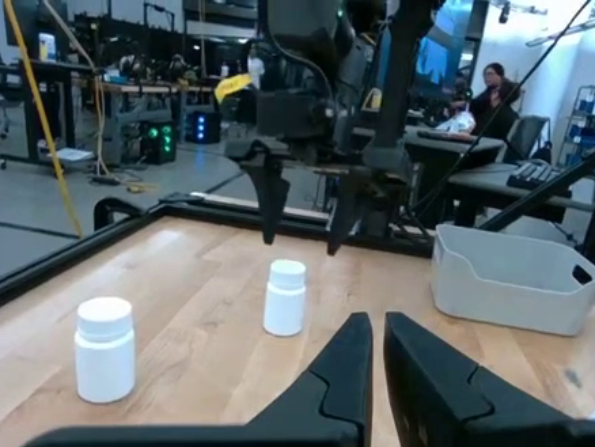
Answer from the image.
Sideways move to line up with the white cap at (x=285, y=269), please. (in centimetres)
left by 5.8 centimetres
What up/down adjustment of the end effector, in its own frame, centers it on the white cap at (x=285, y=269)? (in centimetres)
down by 11.0 centimetres
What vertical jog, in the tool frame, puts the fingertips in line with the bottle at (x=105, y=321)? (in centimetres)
down by 9.6 centimetres
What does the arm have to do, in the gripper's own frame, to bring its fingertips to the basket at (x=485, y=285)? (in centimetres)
right by 16.7 centimetres, then down by 16.1 centimetres, then forward by 37.6 centimetres
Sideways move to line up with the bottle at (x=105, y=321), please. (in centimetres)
left by 17.1 centimetres
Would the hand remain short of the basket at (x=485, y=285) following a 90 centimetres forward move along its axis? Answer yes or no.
no
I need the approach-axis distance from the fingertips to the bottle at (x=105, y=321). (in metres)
around 0.174 metres
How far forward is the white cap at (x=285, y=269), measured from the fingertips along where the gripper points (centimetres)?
around 30.2 centimetres
